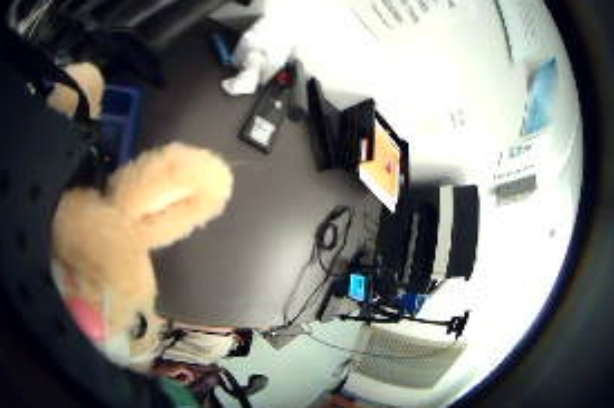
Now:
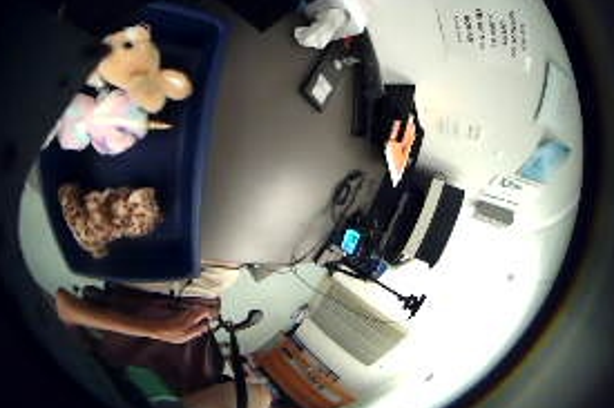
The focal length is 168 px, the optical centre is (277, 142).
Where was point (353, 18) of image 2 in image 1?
[271, 55]
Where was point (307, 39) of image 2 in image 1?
[235, 87]
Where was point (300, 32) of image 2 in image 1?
[228, 83]
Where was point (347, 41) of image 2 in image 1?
[280, 77]
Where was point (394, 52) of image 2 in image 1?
[332, 78]
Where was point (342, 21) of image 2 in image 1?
[262, 60]
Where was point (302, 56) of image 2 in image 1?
[236, 106]
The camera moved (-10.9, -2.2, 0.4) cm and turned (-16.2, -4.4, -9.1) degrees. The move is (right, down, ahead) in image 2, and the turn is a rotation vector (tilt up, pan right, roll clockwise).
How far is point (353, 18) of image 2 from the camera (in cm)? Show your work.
Same point in image 1: (271, 55)
Lens distortion: too large to triangulate
Depth by eye ≈ 28.1 cm
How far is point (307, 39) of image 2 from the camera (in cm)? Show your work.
Same point in image 1: (235, 87)
Lens distortion: too large to triangulate
Depth by eye ≈ 32.4 cm
